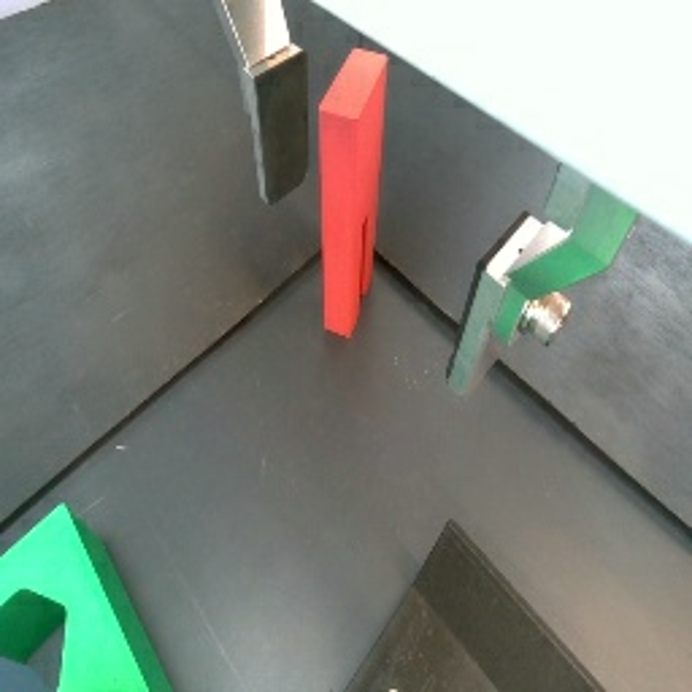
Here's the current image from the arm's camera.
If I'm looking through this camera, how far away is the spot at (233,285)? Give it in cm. The depth of the spot at (233,285) is 35.4 cm.
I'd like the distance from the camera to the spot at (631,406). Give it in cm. Measured from the camera, the spot at (631,406) is 29.1 cm away.
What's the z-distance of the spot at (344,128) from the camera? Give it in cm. Seen from the camera, the spot at (344,128) lies at a depth of 24.6 cm.
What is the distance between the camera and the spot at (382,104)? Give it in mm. Along the camera's viewing axis, the spot at (382,104) is 293 mm out.
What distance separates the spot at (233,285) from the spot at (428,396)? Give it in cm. From the spot at (233,285) to the spot at (428,396) it is 17.3 cm.
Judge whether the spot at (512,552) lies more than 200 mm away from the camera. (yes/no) Yes.
